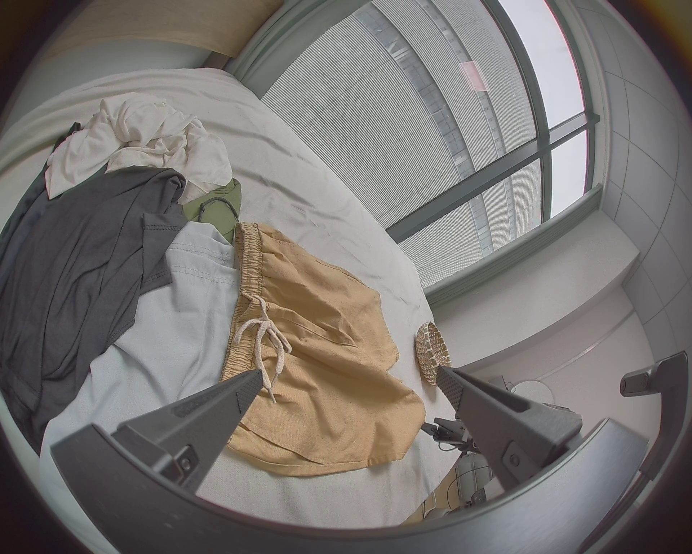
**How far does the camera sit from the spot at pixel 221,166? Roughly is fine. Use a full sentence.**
Seen from the camera, the spot at pixel 221,166 lies at a depth of 257 millimeters.

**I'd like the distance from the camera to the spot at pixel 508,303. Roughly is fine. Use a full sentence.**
In camera coordinates, the spot at pixel 508,303 has a depth of 1587 millimeters.

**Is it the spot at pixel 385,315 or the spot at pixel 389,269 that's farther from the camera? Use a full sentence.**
When the spot at pixel 385,315 and the spot at pixel 389,269 are compared by camera distance, the farther is the spot at pixel 389,269.

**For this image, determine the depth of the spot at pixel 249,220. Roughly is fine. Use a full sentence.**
The z-distance from the camera to the spot at pixel 249,220 is 324 millimeters.

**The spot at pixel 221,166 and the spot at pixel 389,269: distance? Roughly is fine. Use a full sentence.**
The distance separating the spot at pixel 221,166 and the spot at pixel 389,269 is roughly 795 millimeters.

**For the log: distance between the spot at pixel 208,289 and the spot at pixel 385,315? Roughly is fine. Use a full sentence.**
The distance from the spot at pixel 208,289 to the spot at pixel 385,315 is 523 millimeters.

